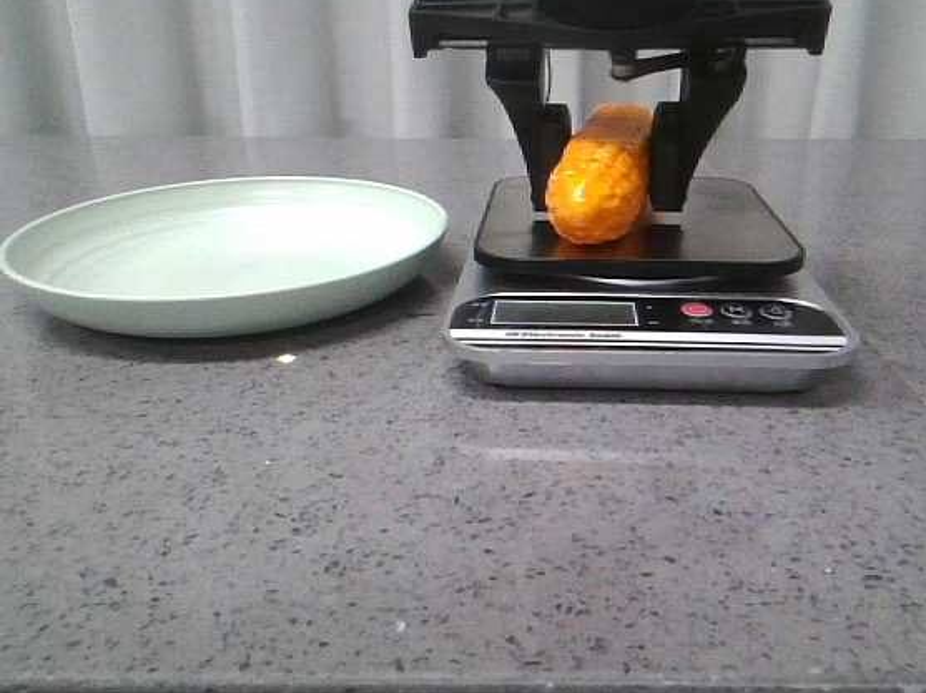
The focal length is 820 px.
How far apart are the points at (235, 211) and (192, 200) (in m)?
0.024
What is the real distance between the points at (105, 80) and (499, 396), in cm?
64.7
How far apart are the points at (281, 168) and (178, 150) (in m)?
0.113
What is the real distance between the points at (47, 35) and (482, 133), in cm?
44.2
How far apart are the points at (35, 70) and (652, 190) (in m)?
0.723
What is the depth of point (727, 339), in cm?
28.6
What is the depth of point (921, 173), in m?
0.829
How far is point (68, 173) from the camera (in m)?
0.854
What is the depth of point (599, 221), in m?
0.310
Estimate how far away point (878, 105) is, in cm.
82.0
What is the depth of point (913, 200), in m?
0.844
